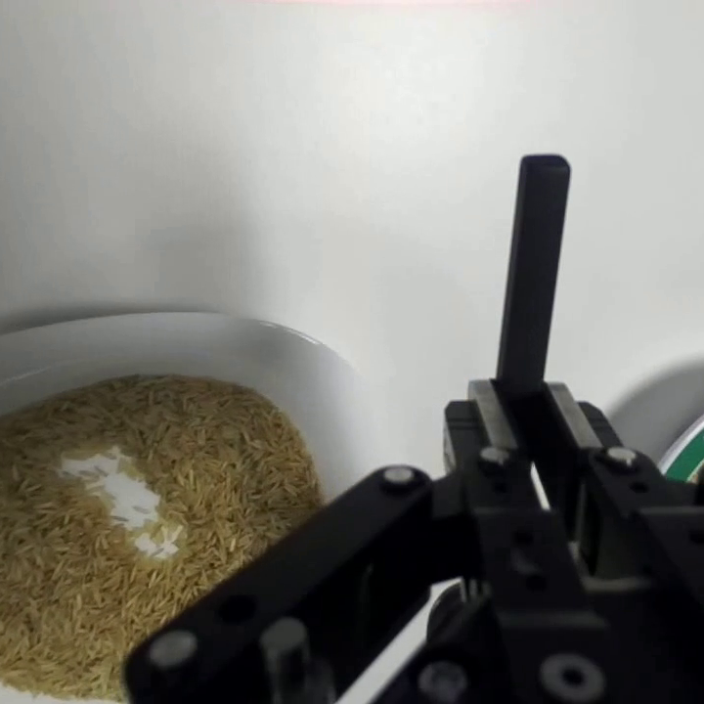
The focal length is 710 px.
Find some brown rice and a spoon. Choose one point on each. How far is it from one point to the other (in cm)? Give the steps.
Brown rice: pixel (67, 587), depth: about 28.9 cm
Spoon: pixel (535, 265), depth: about 15.9 cm
Gap across the image: about 20.1 cm
Depth gap = 28.9 - 15.9 = 13.0 cm
Straight-line distance = sqrt(gap across the image^2 + depth gap^2) = sqrt(20.1^2 + 13.0^2) = 23.9 cm
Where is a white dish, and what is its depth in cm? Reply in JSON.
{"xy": [165, 343], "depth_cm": 27.6}
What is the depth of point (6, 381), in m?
0.26
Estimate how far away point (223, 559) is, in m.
0.31
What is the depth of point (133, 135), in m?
0.26
